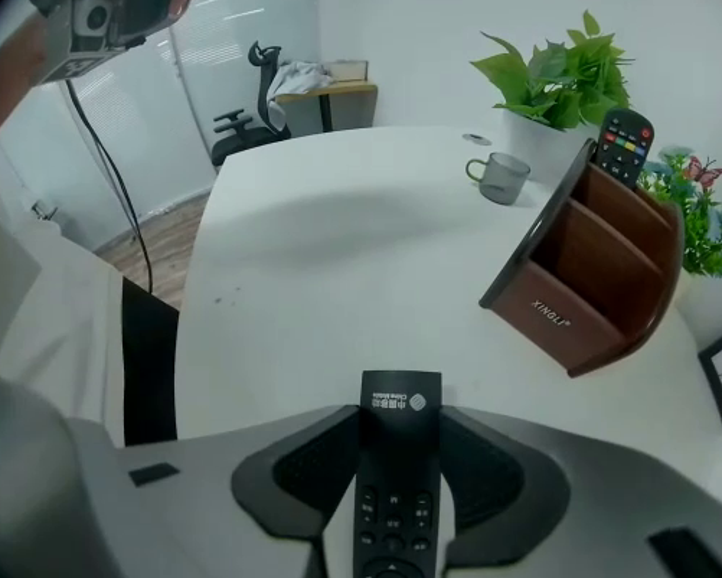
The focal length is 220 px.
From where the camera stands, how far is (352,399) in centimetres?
13.0

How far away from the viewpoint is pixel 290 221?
23.4 centimetres

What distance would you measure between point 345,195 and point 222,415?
9.79 inches

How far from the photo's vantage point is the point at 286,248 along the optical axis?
0.691 feet

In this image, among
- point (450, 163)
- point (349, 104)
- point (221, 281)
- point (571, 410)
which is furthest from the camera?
point (349, 104)

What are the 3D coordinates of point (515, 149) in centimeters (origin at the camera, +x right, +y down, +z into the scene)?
(23.1, -22.7, 25.8)

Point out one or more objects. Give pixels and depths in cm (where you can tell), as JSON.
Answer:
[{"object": "black remote control", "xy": [397, 525]}, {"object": "white table", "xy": [336, 254], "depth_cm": 20.2}, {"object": "brown holder", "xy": [595, 274], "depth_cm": 10.3}]

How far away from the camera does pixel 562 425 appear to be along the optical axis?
9.8cm

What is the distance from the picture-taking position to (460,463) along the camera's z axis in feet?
0.223

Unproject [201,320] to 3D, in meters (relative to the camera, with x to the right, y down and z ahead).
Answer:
(-0.139, 0.025, 0.171)

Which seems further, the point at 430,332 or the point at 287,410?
the point at 430,332

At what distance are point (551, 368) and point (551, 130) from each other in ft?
1.072

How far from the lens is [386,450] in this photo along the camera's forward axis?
0.292ft

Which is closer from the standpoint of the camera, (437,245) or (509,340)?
(509,340)

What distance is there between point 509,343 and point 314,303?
157mm

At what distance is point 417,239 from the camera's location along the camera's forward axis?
208 millimetres

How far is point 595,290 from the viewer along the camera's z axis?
4.20 inches

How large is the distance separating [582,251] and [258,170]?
412mm
